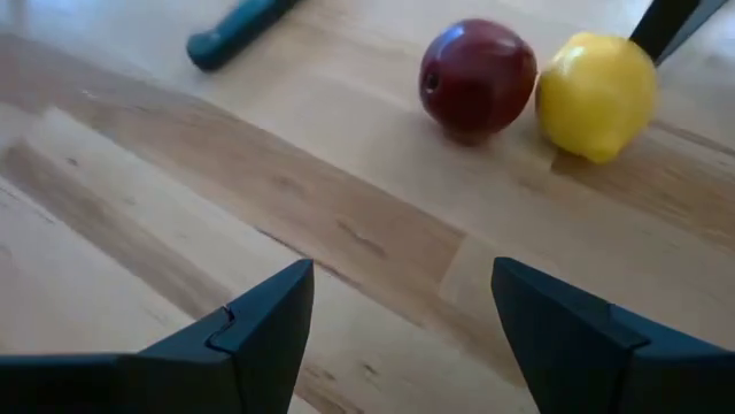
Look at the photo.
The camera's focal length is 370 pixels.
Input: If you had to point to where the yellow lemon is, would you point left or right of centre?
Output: right
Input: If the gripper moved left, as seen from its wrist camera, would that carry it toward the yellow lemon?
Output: no
